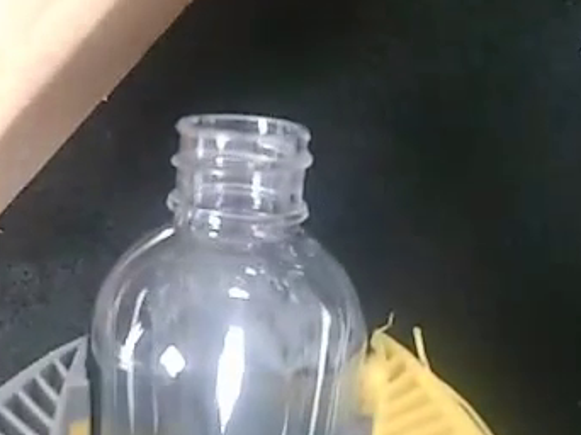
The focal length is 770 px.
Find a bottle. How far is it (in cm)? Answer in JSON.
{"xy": [228, 332], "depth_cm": 11.3}
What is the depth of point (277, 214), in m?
0.12
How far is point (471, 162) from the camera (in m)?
0.17
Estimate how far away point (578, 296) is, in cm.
16.7
